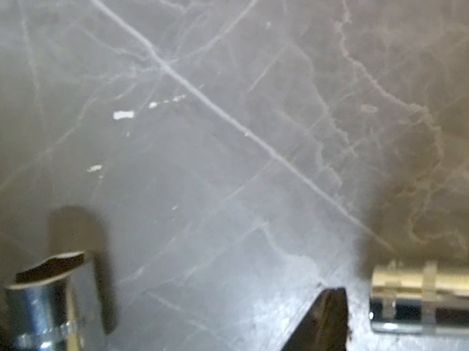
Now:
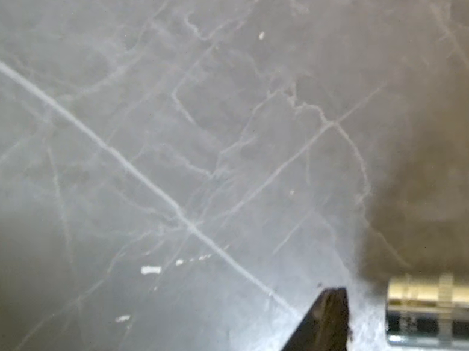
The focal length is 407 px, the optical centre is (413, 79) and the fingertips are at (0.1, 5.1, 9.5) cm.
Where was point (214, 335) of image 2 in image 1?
[188, 180]
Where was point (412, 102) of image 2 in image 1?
out of view
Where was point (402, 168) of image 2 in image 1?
out of view
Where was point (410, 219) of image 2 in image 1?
[391, 45]
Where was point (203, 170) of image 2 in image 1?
[176, 5]
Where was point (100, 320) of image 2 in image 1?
[71, 171]
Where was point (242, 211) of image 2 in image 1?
[218, 47]
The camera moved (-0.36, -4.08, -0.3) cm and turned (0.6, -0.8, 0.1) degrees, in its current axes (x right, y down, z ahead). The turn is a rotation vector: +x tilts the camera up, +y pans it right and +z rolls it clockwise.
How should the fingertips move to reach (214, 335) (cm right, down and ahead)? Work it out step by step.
Same point in image 1: (188, 180)
Lens distortion: small
With the camera's turn undone = (188, 180) rotated by (-0.6, 0.8, -0.1) degrees = (195, 184)
Parallax in y = 184 - 335 = -151 px
Pixels from centre = 184 - 79 = 105 px
Depth = (focal length * move down - pixels from centre * move ahead) / parallax = (407 * (-4.08) - 105 * (-0.3)) / (-151) = (-1660.56 - (-31.5)) / (-151) = -1629.06 / (-151) = 10.8 cm
Right of the camera ~ -5.3 cm
Down from the camera ~ 6.3 cm
Offset = (right, down, depth) - fingertips = (-5.3, 6.3, 10.8) - (0.1, 5.1, 9.5) = (-5.4, 1.2, 1.3) cm
If I closed now, would that point be between the fingertips? no
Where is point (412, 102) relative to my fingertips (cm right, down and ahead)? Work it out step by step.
Same point in image 1: out of view, so can't triangulate
Estimated depth ~ 10.3 cm
Right of the camera = (x - centre x) * depth / focal length = (412 - 413) * 10.3 / 407 = 0.0 cm
Down from the camera = (y - centre y) * depth / focal length = (102 - 79) * 10.3 / 407 = 0.6 cm
Offset = (right, down, depth) - fingertips = (0.0, 0.6, 10.3) - (0.1, 5.1, 9.5) = (-0.1, -4.5, 0.8) cm
If I closed now, would that point be between the fingertips? no
